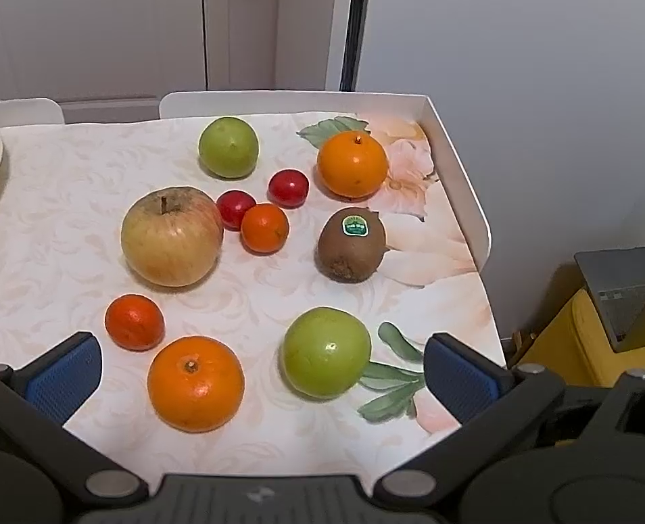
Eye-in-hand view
Input: Judging from the image, how far is the table seen at (37, 289) from the big apple seen at (171, 236)?
Output: around 12.5 centimetres
Input: Which lies at a shorter distance from the camera: the point at (391, 96) or the kiwi seen at (351, 245)?
Output: the kiwi seen at (351, 245)
Input: Are the camera and the big apple seen at (171, 236) separated by more than 20 centimetres?
Output: yes
Input: Looking at this photo, what's the depth of the table seen at (37, 289)?
Output: around 33.9 centimetres
Input: Estimate how far the kiwi seen at (351, 245) lies from the point at (393, 80) in the physical scene.
Output: around 28.9 centimetres
Input: Which is closer to the camera if you compare the point at (562, 480) and the point at (285, 299)?
Output: the point at (562, 480)
